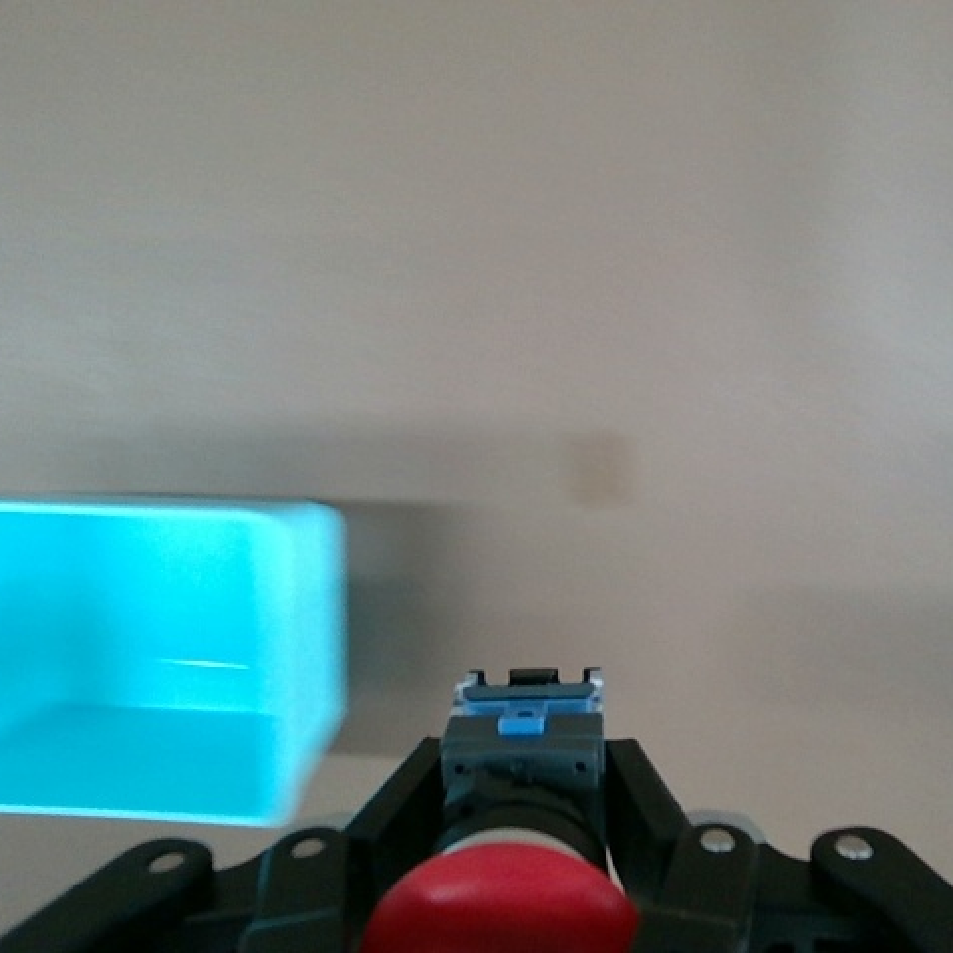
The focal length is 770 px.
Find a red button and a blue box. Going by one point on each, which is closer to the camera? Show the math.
Red button: pixel (507, 904), depth ≈ 9.9 cm
Blue box: pixel (128, 656), depth ≈ 32.8 cm
Depths: 9.9 < 32.8
Closer: red button
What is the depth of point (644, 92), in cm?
28.8
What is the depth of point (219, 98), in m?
0.297
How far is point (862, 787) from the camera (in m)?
0.319
